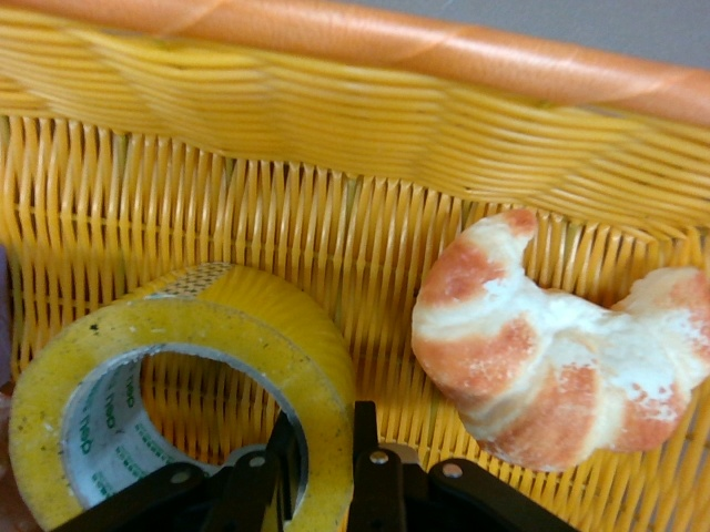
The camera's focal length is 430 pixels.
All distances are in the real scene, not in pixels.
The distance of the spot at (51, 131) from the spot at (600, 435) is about 22 centimetres.
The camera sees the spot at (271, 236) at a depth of 17 centimetres.
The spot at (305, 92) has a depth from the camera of 11 centimetres.
